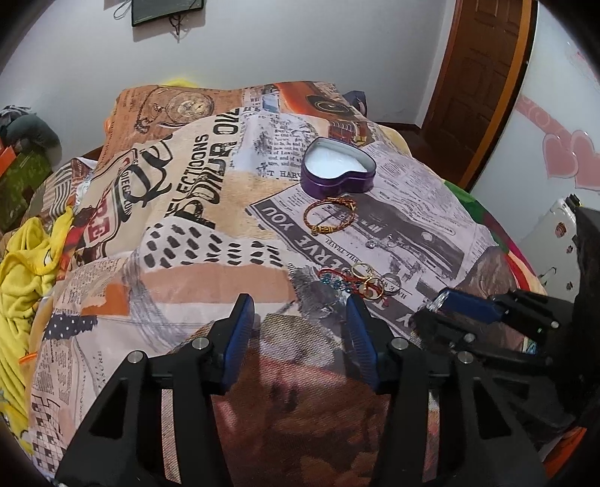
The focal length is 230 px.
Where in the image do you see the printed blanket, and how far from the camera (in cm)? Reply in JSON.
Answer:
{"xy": [195, 209], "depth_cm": 19.8}

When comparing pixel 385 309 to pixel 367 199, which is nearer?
pixel 385 309

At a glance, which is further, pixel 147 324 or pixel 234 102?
pixel 234 102

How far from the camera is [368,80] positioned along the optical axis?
1.384 m

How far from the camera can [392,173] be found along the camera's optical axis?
12.99 inches

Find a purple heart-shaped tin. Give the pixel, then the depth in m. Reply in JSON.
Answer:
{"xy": [337, 168], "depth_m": 0.291}

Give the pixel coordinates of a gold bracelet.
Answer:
(330, 215)

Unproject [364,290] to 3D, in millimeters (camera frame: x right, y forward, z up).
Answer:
(54, 188, -42)

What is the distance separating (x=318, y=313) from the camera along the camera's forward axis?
0.495ft

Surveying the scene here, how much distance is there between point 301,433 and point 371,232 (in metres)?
0.198

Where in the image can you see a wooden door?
[479,75]

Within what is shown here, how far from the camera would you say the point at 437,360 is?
63 millimetres

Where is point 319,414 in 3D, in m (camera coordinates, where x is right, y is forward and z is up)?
(0.011, 0.107, -0.101)

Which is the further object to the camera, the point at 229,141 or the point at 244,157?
the point at 229,141

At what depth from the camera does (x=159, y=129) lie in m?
0.401

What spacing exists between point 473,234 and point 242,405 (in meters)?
0.309

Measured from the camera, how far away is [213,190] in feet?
0.765

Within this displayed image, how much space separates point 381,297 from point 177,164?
306mm

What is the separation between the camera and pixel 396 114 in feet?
5.694

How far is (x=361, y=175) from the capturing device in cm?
27.6

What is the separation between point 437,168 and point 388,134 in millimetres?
1355
